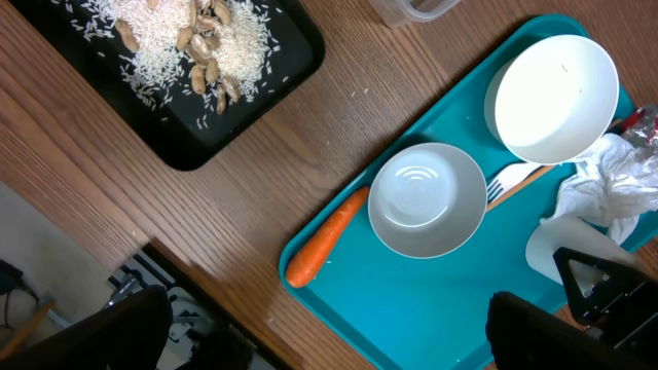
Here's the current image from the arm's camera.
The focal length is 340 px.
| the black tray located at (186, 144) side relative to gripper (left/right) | Left. |
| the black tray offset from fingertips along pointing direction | 25.7 centimeters. |
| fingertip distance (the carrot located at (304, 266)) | 27.1 centimeters. |
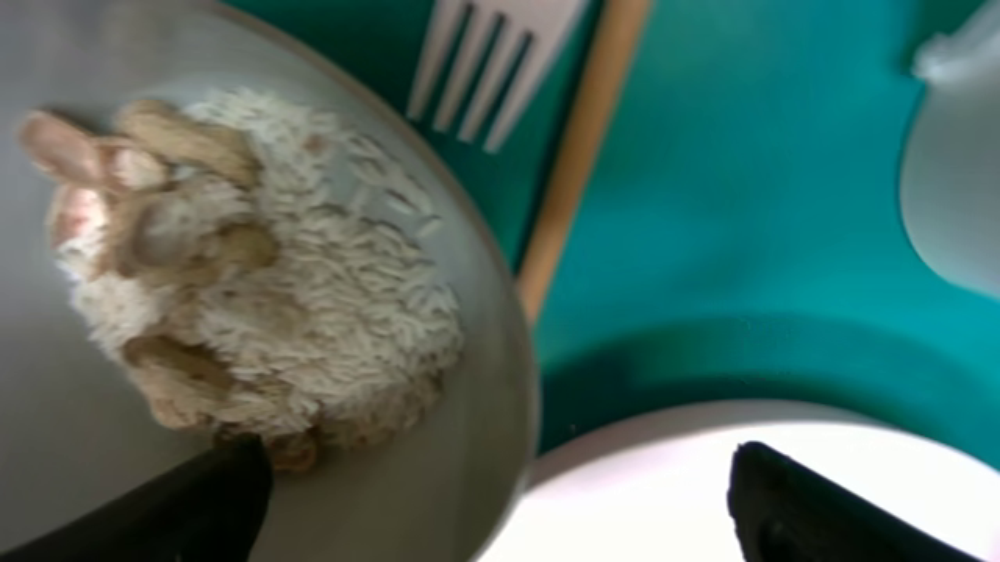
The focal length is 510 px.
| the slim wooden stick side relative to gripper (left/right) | Right. |
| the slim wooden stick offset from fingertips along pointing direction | 3.3 centimeters. |
